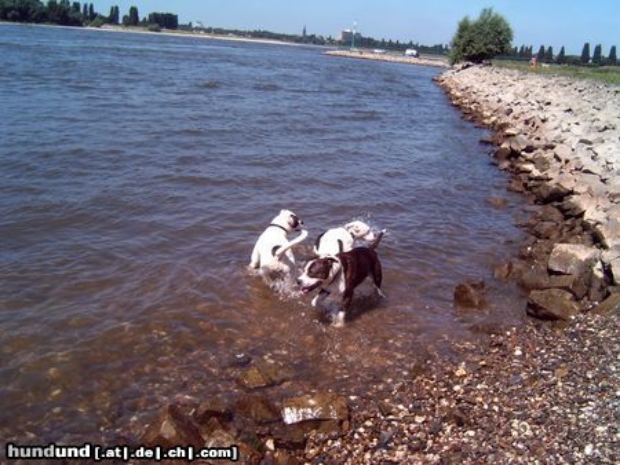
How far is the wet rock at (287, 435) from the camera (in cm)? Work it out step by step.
Edge pixels: (270, 435), (307, 435)
True size ≈ 34.1 cm
Apparent size = 307 − 270 = 37 px
Focal length ≈ 520 px
Depth = focal length × true size ÷ apparent size = 520 × 34.1 ÷ 37 = 479.2 cm
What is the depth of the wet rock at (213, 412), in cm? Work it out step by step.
Edge pixels: (193, 414), (232, 411)
True size ≈ 35.7 cm
Apparent size = √((232 − 193)² + (414 − 411)²) = 39 px
Depth = focal length × true size ÷ apparent size = 520 × 35.7 ÷ 39 = 476.0 cm
